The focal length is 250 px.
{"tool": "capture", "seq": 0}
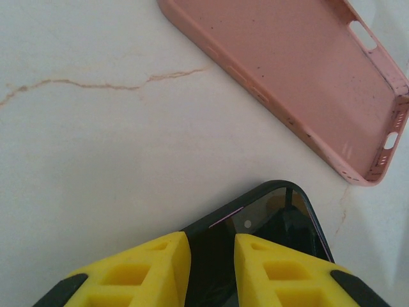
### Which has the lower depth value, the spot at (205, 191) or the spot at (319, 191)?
The spot at (205, 191)

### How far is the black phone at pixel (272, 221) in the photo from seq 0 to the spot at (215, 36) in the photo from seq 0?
3.3 inches

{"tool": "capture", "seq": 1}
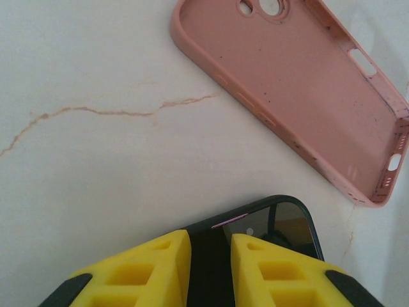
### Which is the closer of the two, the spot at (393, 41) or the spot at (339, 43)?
The spot at (339, 43)

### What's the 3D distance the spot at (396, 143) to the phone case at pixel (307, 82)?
3.0 inches

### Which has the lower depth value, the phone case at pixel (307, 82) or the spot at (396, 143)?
The phone case at pixel (307, 82)

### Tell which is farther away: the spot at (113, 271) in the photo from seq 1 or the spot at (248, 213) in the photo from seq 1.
The spot at (248, 213) in the photo from seq 1

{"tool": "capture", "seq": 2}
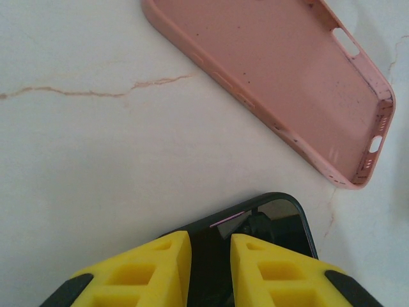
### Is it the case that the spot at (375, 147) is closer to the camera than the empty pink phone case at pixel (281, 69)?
Nope

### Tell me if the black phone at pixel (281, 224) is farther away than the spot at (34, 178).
Yep

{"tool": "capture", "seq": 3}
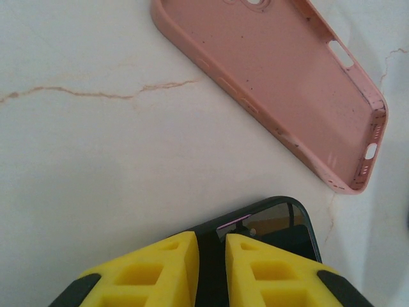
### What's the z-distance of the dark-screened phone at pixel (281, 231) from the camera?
4.5 inches

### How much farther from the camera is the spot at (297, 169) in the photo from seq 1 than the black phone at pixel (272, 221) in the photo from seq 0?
0.8 inches

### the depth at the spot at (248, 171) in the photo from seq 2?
4.7 inches

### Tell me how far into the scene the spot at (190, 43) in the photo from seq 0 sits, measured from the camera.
4.3 inches

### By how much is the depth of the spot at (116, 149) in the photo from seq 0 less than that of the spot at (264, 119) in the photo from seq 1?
1.0 inches

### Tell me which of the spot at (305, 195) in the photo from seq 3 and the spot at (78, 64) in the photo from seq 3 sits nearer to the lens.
The spot at (78, 64) in the photo from seq 3

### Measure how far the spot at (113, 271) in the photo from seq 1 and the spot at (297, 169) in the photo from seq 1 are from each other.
3.9 inches

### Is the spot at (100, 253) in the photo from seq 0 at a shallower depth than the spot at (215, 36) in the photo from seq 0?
Yep

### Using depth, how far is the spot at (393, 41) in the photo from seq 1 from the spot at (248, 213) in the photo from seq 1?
6.6 inches

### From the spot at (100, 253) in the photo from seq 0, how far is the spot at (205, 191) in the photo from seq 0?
1.8 inches

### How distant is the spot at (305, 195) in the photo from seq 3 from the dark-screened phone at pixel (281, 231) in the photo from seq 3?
1.2 inches

